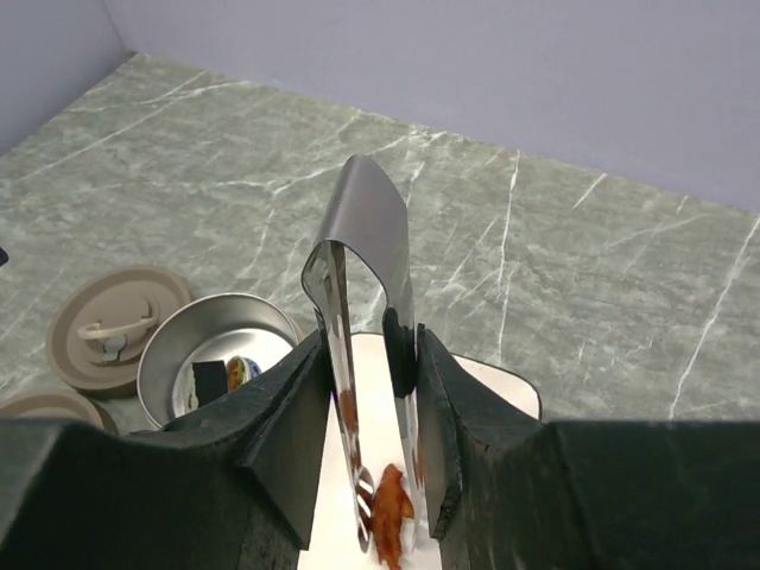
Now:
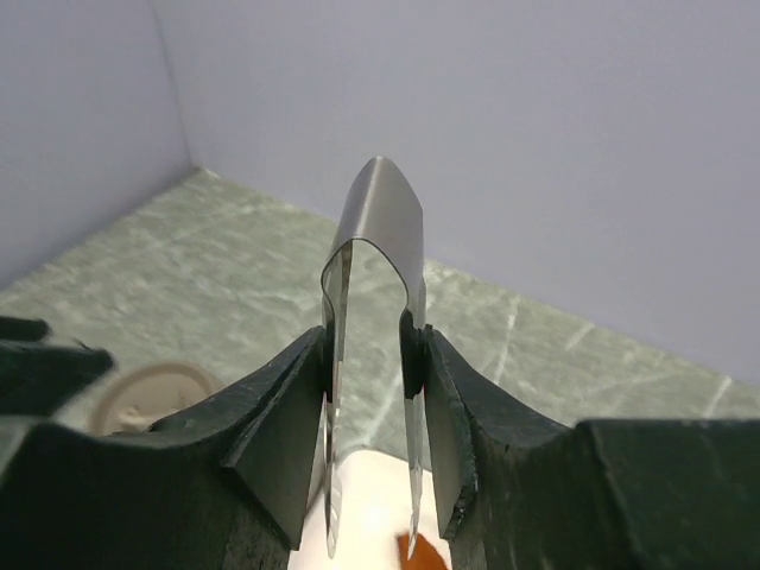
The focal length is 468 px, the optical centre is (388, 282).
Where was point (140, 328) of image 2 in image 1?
[93, 237]
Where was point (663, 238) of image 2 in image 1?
[692, 50]
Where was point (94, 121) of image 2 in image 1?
out of view
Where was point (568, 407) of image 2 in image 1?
[583, 266]
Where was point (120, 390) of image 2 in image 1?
[79, 304]
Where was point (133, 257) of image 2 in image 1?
[72, 160]
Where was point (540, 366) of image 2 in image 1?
[550, 225]
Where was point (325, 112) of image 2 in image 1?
out of view
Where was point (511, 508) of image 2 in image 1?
on the gripper
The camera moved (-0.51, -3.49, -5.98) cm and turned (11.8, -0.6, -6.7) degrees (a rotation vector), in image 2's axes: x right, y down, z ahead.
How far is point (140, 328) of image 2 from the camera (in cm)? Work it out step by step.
Match in image 1: (93, 237)
Lens distortion: small
With the camera's turn undone = (93, 237) rotated by (-11.8, 0.6, 6.7) degrees = (103, 300)
Parallax in x = 103 - 140 = -37 px
Pixels from centre = 103 - 388 = -285 px
Depth = (focal length * move right - pixels from centre * move ahead) / parallax = (468 * (-0.51) - (-285) * (-5.98)) / (-37) = (-238.68 - 1704.3) / (-37) = -1942.98 / (-37) = 52.5 cm
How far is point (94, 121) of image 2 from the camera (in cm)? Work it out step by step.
Match in image 1: out of view, so can't triangulate
Depth by eye ≈ 60.7 cm
